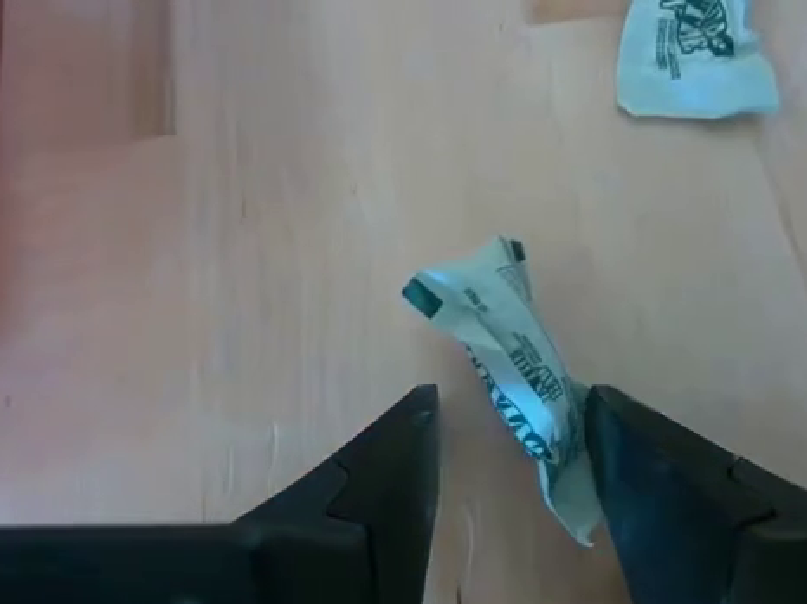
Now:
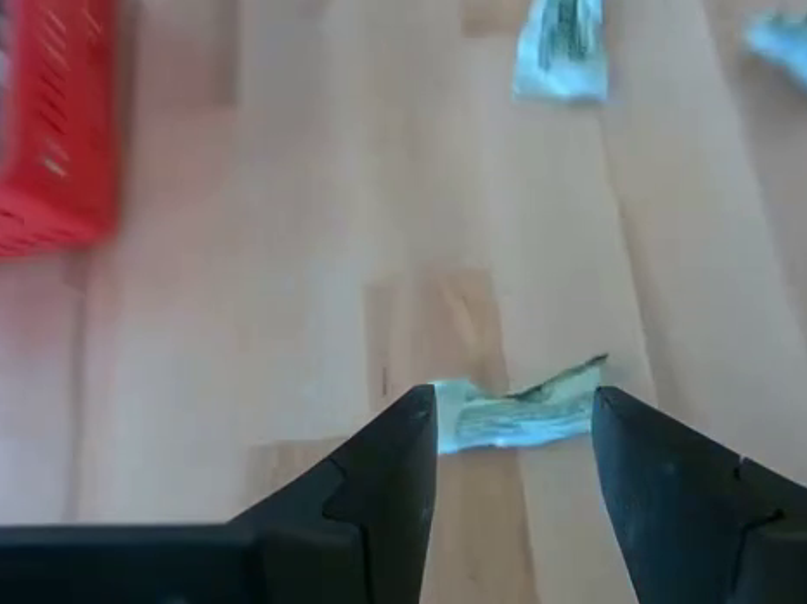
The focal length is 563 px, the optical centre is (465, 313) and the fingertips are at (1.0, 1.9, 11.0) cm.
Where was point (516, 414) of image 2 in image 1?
out of view
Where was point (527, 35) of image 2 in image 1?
[635, 19]
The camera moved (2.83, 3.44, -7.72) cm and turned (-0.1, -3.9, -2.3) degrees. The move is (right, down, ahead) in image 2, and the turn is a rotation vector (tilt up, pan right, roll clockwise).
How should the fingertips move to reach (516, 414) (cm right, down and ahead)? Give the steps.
In image 1: out of view, so can't triangulate
Estimated depth ≈ 16.1 cm
Right of the camera = (x - centre x) · depth / focal length = (516 - 465) · 16.1 / 563 = 1.5 cm
Down from the camera = (y - centre y) · depth / focal length = (414 - 313) · 16.1 / 563 = 2.9 cm
From the fingertips = (right, down, depth) - fingertips = (1.5, 2.9, 16.1) - (1.0, 1.9, 11.0) = (0.5, 1.0, 5.1) cm
Would the fingertips close on that exact spot? no
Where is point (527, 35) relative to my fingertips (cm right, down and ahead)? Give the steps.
In image 1: (635, 19)
Lens distortion: small
Without the rotation = (635, 19) rotated by (0.1, 3.9, 2.3) degrees = (690, 19)
Disparity in x = 690 - 527 = 163 px
Pixels from centre = 690 - 465 = 225 px
Depth = (focal length · move right - pixels from centre · move ahead) / disparity = (563 · 2.83 - 225 · (-7.72)) / 163 = (1593.29 - (-1737)) / 163 = 3330.29 / 163 = 20.4 cm
Right of the camera = (x - centre x) · depth / focal length = (527 - 465) · 20.4 / 563 = 2.2 cm
Down from the camera = (y - centre y) · depth / focal length = (35 - 313) · 20.4 / 563 = -10.1 cm
From the fingertips = (right, down, depth) - fingertips = (2.2, -10.1, 20.4) - (1.0, 1.9, 11.0) = (1.2, -12.0, 9.4) cm
Would the fingertips close on that exact spot? no
